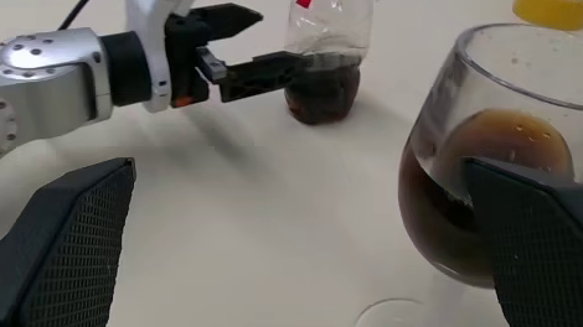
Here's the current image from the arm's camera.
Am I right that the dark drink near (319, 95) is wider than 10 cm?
No.
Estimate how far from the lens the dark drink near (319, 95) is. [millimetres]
It's 396 mm away.
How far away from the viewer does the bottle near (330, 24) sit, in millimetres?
Roughly 366 mm from the viewpoint.
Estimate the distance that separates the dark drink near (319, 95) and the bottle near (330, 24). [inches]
It comes to 2.4 in.
